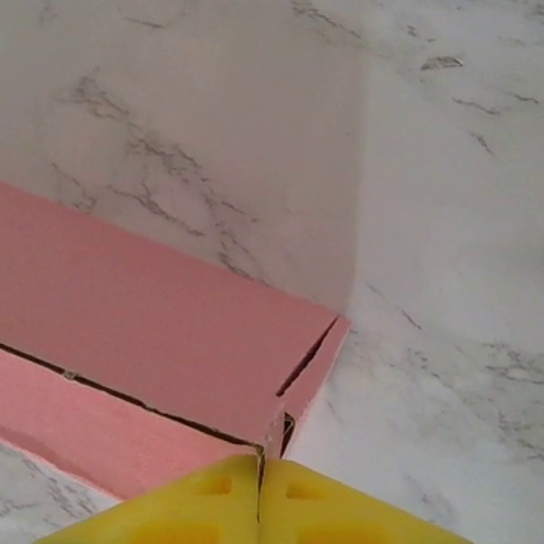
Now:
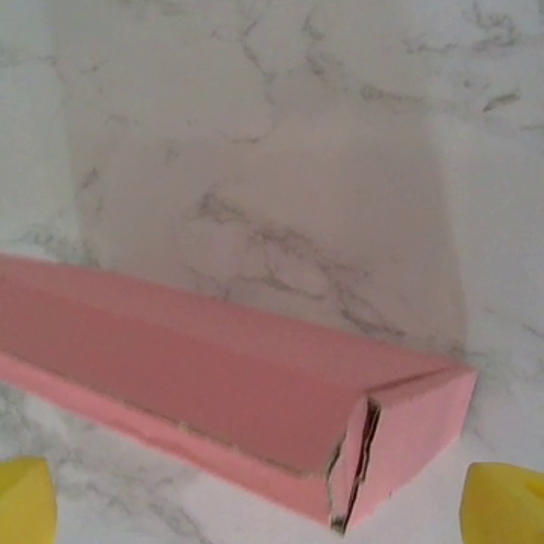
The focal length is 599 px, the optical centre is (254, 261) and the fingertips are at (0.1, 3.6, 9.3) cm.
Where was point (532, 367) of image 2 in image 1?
[399, 354]
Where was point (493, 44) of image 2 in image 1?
out of view
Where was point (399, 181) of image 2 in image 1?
[312, 123]
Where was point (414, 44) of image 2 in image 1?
out of view
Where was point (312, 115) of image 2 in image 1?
[231, 15]
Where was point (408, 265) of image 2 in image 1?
[301, 222]
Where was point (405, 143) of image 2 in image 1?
[328, 80]
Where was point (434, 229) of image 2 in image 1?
[337, 189]
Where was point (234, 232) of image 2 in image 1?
[111, 133]
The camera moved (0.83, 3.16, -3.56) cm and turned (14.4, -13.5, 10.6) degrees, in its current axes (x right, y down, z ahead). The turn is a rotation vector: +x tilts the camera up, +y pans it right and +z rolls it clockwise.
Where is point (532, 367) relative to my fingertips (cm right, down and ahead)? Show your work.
Same point in image 1: (399, 354)
Lens distortion: small
With the camera's turn undone = (399, 354) rotated by (-14.4, 13.5, -10.6) degrees = (612, 487)
Disparity in y = 487 − 367 = 120 px
Pixels from centre = 487 − 261 = 226 px
Depth = (focal length × move down − pixels from centre × move ahead) / disparity = (599 × 3.16 − 226 × (-3.56)) / 120 = (1892.84 − (-804.56)) / 120 = 2697.4 / 120 = 22.5 cm
Right of the camera ≈ 10.6 cm
Down from the camera ≈ 4.0 cm
From the fingertips = (right, down, depth) − fingertips = (10.6, 4.0, 22.5) − (0.1, 3.6, 9.3) = (10.5, 0.4, 13.2) cm
Between the fingers? no
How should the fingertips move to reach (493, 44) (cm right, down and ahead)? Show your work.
Same point in image 1: out of view, so can't triangulate
Depth ≈ 25.6 cm
Right of the camera = (x − centre x) × depth / focal length = (493 − 254) × 25.6 / 599 = 10.2 cm
Down from the camera = (y − centre y) × depth / focal length = (44 − 261) × 25.6 / 599 = -9.3 cm
From the fingertips = (right, down, depth) − fingertips = (10.2, -9.3, 25.6) − (0.1, 3.6, 9.3) = (10.1, -12.9, 16.3) cm
Between the fingers? no
